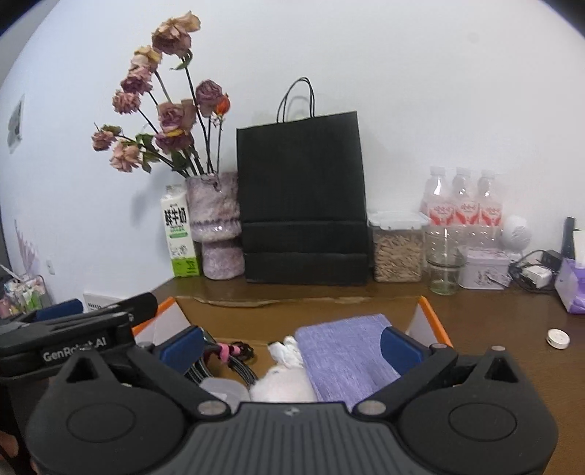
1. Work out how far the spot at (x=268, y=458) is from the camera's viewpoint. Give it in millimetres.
Seen from the camera, the spot at (x=268, y=458) lies at a depth of 40 millimetres.
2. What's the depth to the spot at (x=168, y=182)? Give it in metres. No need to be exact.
Along the camera's viewing axis, the spot at (x=168, y=182) is 0.71 metres out.
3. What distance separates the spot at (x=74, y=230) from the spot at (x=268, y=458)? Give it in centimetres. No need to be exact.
As the crow flies, the spot at (x=74, y=230) to the spot at (x=268, y=458) is 133 centimetres.
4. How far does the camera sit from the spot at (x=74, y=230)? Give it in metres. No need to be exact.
The spot at (x=74, y=230) is at a depth of 0.92 metres.
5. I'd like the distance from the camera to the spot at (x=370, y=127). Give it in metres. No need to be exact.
In camera coordinates, the spot at (x=370, y=127) has a depth of 0.52 metres.
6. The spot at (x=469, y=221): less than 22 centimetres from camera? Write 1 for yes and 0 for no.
0
